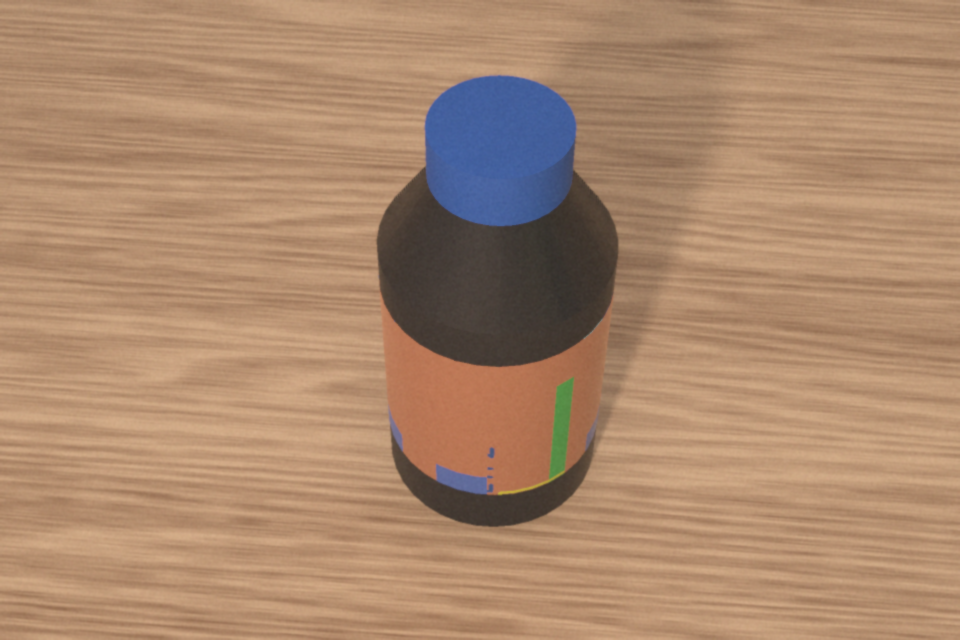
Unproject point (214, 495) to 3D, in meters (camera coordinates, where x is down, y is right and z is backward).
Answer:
(0.044, -0.066, -0.345)

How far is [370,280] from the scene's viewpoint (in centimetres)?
39.1

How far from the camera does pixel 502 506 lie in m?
0.33

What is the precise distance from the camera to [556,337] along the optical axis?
11.30 inches

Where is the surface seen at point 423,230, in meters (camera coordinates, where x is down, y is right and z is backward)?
(-0.018, -0.012, -0.282)

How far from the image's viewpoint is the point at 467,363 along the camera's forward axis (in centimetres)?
29.0

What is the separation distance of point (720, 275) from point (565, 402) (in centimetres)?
10.3

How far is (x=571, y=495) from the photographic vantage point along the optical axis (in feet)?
1.13

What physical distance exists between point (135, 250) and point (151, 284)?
14 millimetres

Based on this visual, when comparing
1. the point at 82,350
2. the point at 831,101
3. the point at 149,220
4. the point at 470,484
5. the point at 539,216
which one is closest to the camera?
the point at 539,216

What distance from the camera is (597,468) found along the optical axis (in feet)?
1.15

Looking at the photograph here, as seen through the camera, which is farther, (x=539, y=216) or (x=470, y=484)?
(x=470, y=484)

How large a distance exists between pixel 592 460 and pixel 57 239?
0.17 metres

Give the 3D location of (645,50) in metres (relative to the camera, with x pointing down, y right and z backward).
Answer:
(-0.089, 0.055, -0.456)

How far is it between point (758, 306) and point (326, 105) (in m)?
0.15

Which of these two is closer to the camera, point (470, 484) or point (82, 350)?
point (470, 484)

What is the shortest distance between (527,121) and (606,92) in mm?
175

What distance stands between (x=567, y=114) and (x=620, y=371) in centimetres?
11.3

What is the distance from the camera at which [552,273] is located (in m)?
0.28

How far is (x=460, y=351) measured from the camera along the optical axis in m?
0.29

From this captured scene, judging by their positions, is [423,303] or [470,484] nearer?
[423,303]

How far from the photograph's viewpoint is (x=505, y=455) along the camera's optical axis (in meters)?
0.32

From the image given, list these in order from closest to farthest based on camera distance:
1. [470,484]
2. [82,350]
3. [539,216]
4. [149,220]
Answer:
[539,216] < [470,484] < [82,350] < [149,220]
